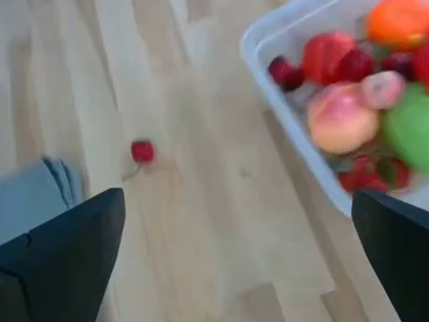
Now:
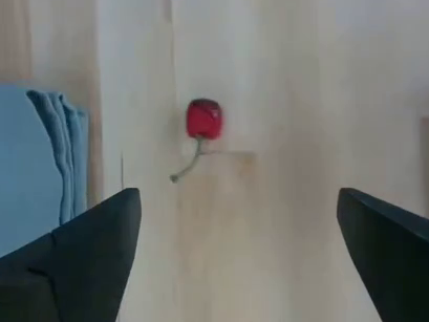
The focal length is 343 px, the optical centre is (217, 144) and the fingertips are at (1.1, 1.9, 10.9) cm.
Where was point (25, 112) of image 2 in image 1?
[41, 174]
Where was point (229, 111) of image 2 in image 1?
[157, 143]
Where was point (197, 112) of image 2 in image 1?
[138, 147]
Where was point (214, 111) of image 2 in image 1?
[147, 144]
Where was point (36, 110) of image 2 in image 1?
[48, 169]
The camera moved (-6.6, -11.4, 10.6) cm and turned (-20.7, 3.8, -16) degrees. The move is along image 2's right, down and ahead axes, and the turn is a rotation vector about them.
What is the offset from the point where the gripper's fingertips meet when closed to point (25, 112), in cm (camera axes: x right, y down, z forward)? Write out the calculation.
Match in image 1: (41, 174)
Lens distortion: small
Without the rotation = (41, 174) rotated by (20.7, -3.8, 16) degrees = (16, -12)
Parallax in y = -12 - 112 = -124 px
Pixels from centre = -12 - 144 = -156 px
Depth = (focal length * move down - pixels from centre * move ahead) / parallax = (343 * (-11.4) - (-156) * 10.6) / (-124) = (-3910.2 - (-1653.6)) / (-124) = -2256.6 / (-124) = 18.2 cm
Right of the camera = (x - centre x) * depth / focal length = (25 - 217) * 18.2 / 343 = -10.2 cm
Down from the camera = (y - centre y) * depth / focal length = (112 - 144) * 18.2 / 343 = -1.7 cm
From the fingertips = (right, down, depth) - fingertips = (-10.2, -1.7, 18.2) - (1.1, 1.9, 10.9) = (-11.3, -3.6, 7.3) cm
Between the fingers? no
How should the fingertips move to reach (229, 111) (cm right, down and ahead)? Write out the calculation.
Match in image 1: (157, 143)
Lens distortion: small
Without the rotation = (157, 143) rotated by (20.7, -3.8, 16) degrees = (149, -8)
Parallax in y = -8 - 111 = -119 px
Pixels from centre = -8 - 144 = -152 px
Depth = (focal length * move down - pixels from centre * move ahead) / parallax = (343 * (-11.4) - (-152) * 10.6) / (-119) = (-3910.2 - (-1611.2)) / (-119) = -2299 / (-119) = 19.3 cm
Right of the camera = (x - centre x) * depth / focal length = (229 - 217) * 19.3 / 343 = 0.7 cm
Down from the camera = (y - centre y) * depth / focal length = (111 - 144) * 19.3 / 343 = -1.9 cm
From the fingertips = (right, down, depth) - fingertips = (0.7, -1.9, 19.3) - (1.1, 1.9, 10.9) = (-0.4, -3.8, 8.4) cm
Between the fingers? no
